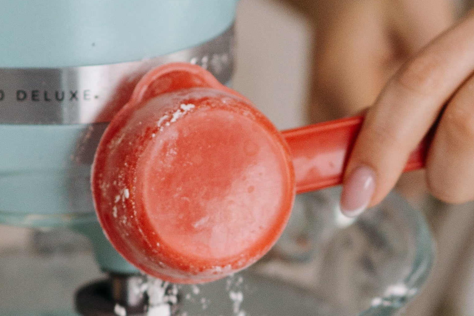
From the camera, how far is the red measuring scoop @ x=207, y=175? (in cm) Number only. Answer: 60.0
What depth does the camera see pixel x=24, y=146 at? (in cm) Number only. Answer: 62.0
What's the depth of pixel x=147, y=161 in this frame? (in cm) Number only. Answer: 59.3
